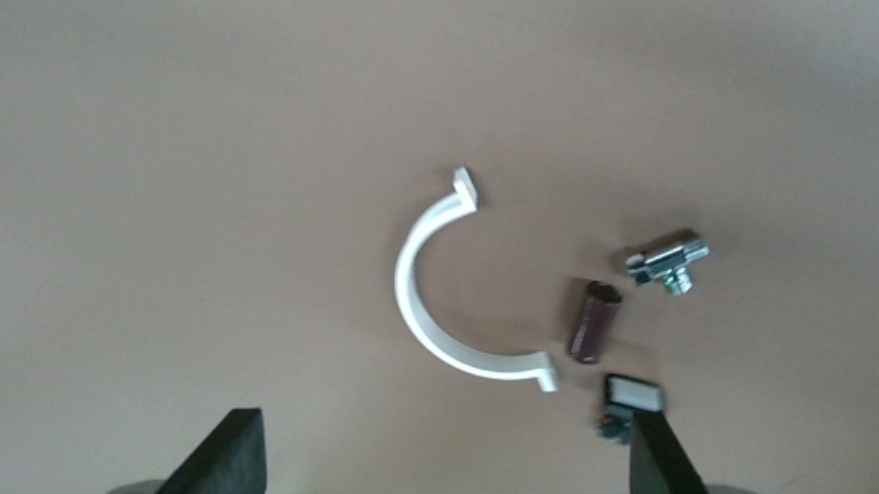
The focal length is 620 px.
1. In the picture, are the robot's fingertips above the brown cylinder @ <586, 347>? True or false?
False.
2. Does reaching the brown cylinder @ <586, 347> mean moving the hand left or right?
right
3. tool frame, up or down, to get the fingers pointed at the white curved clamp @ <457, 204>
up
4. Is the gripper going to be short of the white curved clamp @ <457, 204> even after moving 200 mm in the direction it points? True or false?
True.
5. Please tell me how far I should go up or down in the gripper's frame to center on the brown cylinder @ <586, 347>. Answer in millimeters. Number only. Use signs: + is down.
73
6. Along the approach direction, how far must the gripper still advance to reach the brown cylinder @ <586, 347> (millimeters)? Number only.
317
